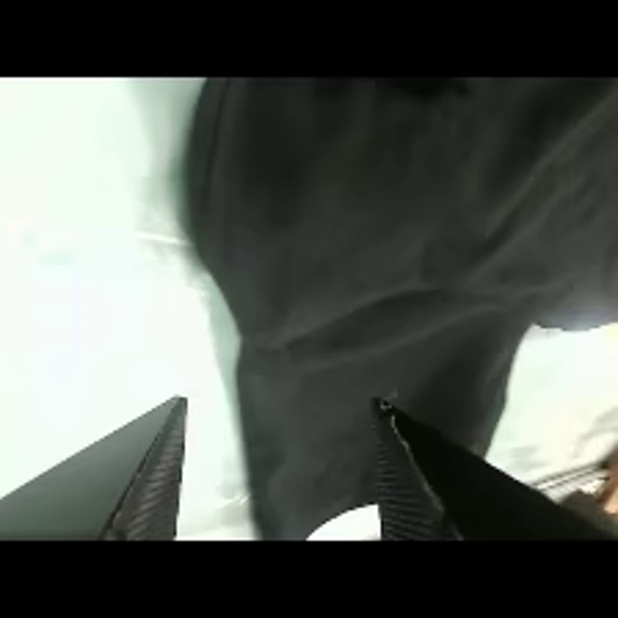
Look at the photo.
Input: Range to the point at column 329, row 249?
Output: 23.3 cm
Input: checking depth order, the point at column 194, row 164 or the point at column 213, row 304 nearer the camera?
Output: the point at column 194, row 164
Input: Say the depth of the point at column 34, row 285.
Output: 17.3 cm
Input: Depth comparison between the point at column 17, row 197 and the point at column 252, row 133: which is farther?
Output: the point at column 252, row 133
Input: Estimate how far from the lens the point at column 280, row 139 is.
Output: 19.0 cm
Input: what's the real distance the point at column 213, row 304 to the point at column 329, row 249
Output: 4.6 cm
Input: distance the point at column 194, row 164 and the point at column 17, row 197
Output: 4.7 cm
